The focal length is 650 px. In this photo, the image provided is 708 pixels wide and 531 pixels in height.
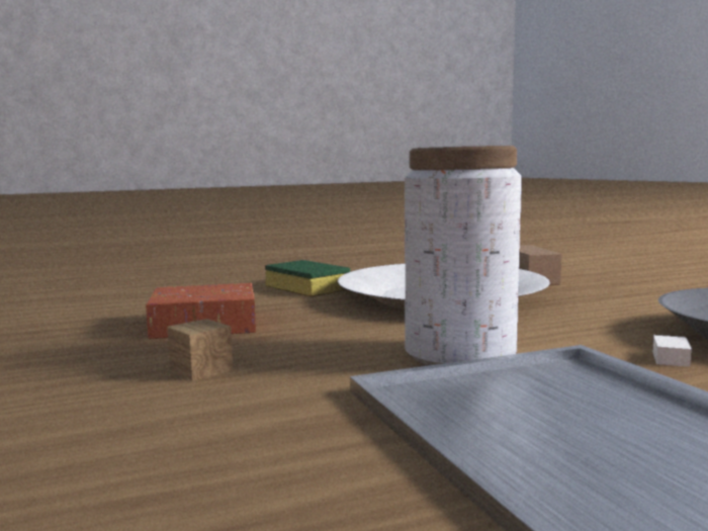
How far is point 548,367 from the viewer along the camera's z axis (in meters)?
0.44

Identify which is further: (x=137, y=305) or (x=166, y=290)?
(x=137, y=305)

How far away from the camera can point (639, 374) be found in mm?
409

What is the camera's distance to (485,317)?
43.4 centimetres

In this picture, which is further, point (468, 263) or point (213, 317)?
point (213, 317)

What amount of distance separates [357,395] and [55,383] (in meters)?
0.20

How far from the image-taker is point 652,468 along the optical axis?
0.29m

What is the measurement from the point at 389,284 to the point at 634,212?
3.752 feet

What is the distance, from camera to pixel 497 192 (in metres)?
0.42

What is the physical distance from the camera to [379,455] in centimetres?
31.8

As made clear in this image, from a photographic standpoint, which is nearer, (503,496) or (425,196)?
(503,496)

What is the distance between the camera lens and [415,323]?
1.488ft

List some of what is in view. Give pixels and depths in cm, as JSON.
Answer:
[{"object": "block", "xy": [672, 351], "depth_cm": 44.9}, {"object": "cube", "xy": [199, 349], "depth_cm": 43.1}, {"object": "jar", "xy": [461, 253], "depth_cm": 42.6}, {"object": "box", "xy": [201, 305], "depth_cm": 53.8}]

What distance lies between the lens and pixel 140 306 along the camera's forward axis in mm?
658

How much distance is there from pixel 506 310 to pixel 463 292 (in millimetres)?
35

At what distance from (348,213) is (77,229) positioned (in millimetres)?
687

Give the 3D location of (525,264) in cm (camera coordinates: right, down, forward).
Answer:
(19.1, -0.1, 73.5)

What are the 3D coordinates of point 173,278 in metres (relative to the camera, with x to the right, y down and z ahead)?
(-0.228, 0.017, 0.819)
